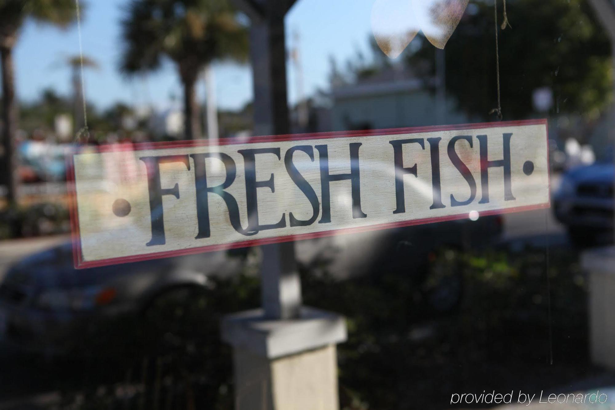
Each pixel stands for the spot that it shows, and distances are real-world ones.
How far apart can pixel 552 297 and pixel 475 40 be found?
80.7 inches

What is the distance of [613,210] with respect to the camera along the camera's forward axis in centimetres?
748

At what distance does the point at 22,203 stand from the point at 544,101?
36.7ft

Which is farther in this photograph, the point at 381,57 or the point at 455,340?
the point at 455,340

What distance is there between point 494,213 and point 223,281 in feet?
6.08

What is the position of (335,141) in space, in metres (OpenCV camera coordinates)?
(0.08, -0.17, 1.67)

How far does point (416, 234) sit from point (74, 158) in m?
1.72

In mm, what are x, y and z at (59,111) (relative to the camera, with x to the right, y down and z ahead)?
(-1667, -628, 4160)

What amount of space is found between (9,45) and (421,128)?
2.94 metres

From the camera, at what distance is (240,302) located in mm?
3328

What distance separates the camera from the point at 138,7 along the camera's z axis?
155 inches

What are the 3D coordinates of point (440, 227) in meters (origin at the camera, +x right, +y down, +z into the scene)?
(0.62, 0.10, 2.89)

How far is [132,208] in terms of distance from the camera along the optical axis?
1.47m

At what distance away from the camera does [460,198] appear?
5.78 feet

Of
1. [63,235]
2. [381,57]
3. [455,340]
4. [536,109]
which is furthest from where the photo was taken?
[63,235]

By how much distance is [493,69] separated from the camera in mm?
2734

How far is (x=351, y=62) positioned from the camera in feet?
9.89

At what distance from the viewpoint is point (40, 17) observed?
2.37m

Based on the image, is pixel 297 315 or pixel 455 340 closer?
pixel 297 315

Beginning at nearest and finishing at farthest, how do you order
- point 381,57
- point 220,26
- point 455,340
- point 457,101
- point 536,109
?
1. point 536,109
2. point 381,57
3. point 457,101
4. point 455,340
5. point 220,26

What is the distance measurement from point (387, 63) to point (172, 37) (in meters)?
2.75

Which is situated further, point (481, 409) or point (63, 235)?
point (63, 235)

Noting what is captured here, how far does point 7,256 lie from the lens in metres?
9.48
